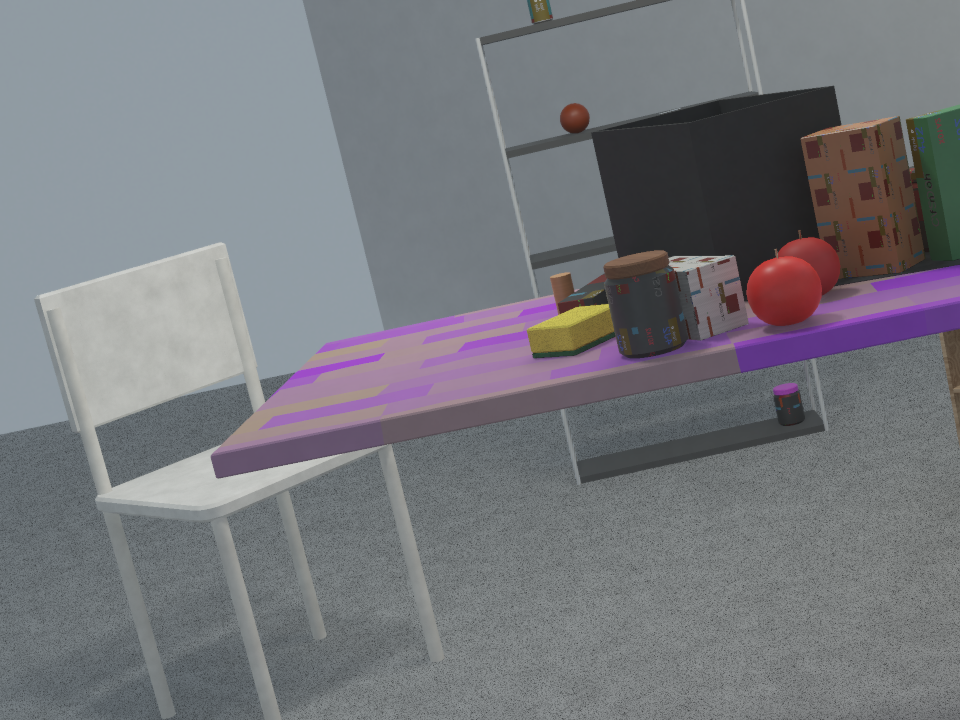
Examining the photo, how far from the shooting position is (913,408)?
12.937ft

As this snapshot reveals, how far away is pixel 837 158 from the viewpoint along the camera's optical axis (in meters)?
1.82

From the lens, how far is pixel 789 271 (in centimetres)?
164.0

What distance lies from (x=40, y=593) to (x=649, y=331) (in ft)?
9.49

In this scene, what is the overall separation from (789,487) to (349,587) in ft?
3.36

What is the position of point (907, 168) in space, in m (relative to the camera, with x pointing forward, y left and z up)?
(1.836, -0.501, 0.225)

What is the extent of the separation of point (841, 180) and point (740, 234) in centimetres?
13.5

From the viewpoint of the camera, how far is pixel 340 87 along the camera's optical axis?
7005 mm

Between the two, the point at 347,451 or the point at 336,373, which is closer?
the point at 347,451

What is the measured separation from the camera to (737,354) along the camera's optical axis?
1631 millimetres

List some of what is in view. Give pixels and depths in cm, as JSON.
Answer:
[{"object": "jar", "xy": [645, 304], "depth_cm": 166.4}, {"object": "sponge", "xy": [571, 332], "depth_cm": 178.0}]

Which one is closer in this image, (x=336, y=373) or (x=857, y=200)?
(x=857, y=200)

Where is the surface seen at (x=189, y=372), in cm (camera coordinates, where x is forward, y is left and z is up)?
(308.8, 57.3, -2.5)

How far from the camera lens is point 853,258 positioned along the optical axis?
6.048 feet

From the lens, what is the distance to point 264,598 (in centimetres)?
364.3

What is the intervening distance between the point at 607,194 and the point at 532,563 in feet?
4.83

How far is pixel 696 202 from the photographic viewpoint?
6.163ft

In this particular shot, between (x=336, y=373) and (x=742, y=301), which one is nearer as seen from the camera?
(x=742, y=301)
